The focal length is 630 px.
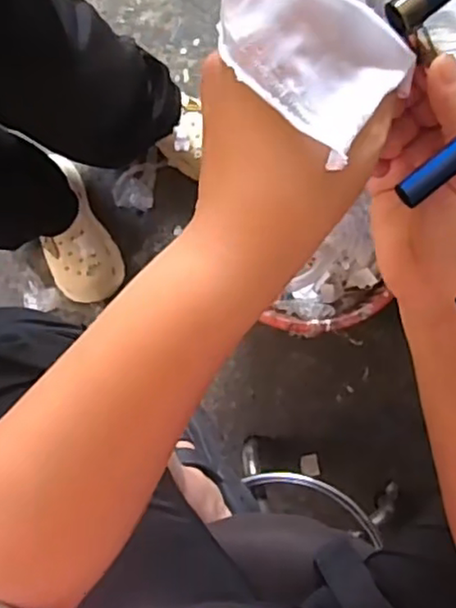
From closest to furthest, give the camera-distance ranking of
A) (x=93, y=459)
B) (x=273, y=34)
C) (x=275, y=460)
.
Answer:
(x=273, y=34) < (x=93, y=459) < (x=275, y=460)

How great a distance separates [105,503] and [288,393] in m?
0.79

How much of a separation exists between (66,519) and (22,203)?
75.7cm

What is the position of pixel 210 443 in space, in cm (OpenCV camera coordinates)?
(-2.4, 18.9, 85.3)

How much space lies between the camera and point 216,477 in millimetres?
819

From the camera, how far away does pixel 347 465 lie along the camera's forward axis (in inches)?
39.92

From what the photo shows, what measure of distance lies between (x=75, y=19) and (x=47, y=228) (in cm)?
37.5

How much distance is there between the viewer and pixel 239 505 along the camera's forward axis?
82.2 cm

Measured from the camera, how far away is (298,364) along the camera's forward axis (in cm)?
103.7

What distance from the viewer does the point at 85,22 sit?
71.1cm

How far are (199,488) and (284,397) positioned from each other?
0.32 m

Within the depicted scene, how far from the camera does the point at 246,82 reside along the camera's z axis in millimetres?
228

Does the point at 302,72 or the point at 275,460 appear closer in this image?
the point at 302,72

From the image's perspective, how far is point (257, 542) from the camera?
55.2cm

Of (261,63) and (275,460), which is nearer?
(261,63)

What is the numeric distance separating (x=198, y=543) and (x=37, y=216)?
622 mm

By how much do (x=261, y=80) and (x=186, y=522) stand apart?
0.39 m

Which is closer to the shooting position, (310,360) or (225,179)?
(225,179)

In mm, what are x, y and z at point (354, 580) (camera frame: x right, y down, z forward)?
(95, 207, 464)

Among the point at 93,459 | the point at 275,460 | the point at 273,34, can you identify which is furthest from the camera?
the point at 275,460

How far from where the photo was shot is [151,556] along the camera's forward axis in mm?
481

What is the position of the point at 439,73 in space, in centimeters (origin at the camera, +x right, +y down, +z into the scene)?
(8.5, -9.3, 25.5)

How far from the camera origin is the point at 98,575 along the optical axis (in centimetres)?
29.8
